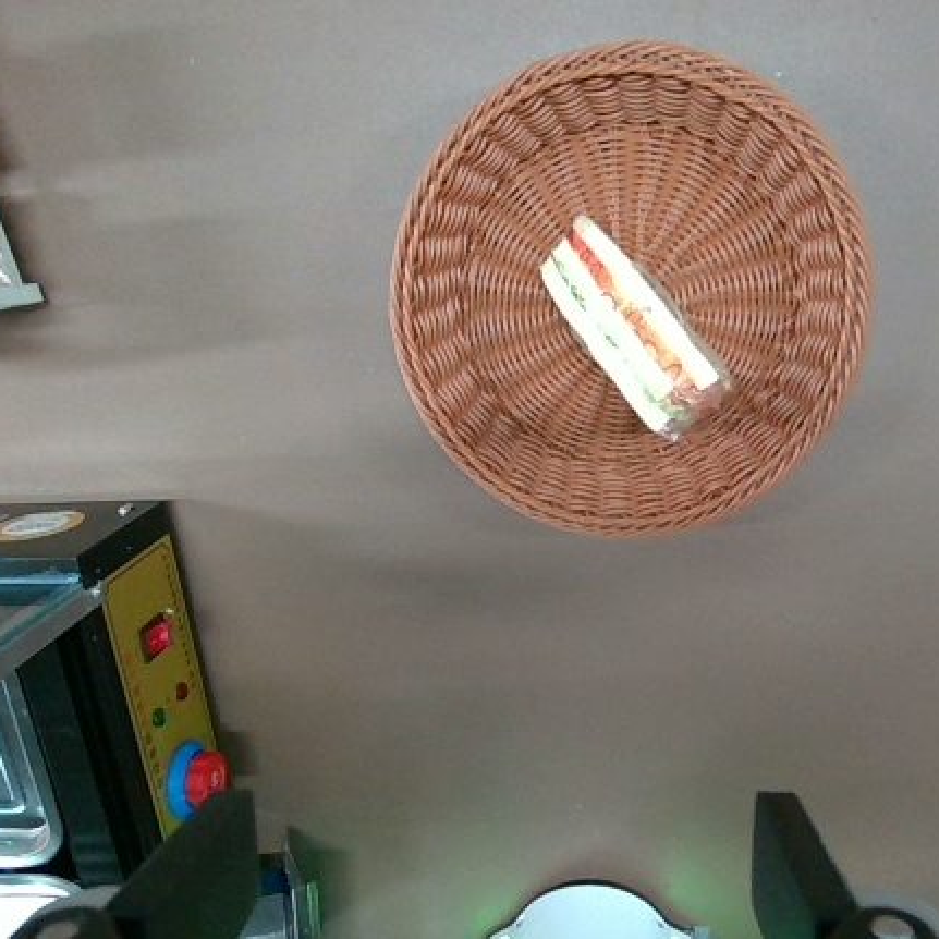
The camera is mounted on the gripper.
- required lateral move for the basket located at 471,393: left
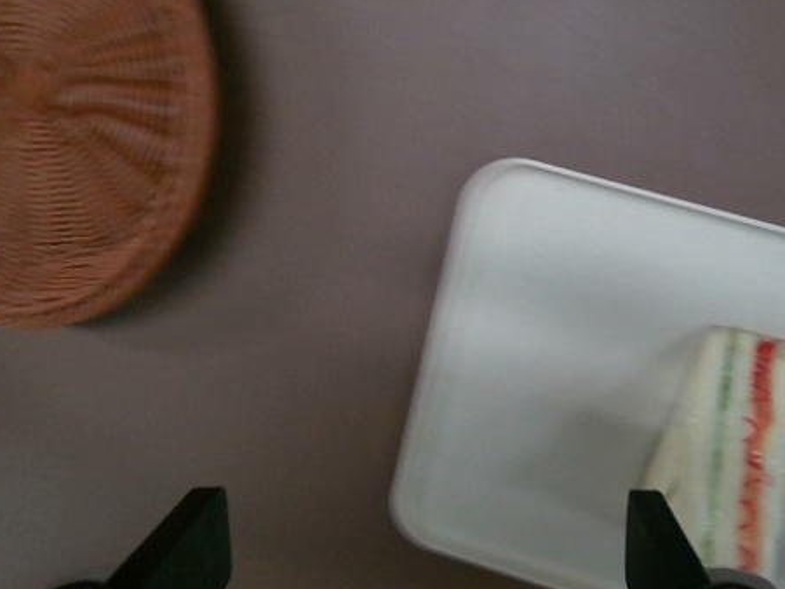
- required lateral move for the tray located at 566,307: right
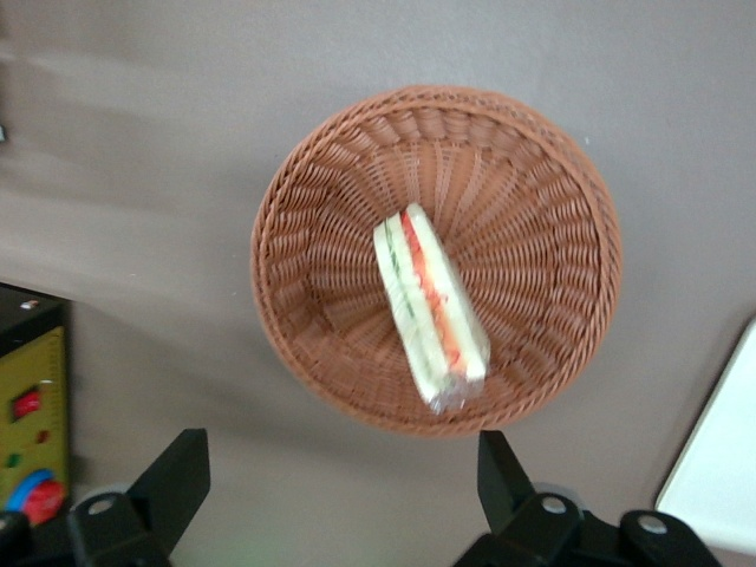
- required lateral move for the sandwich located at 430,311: right
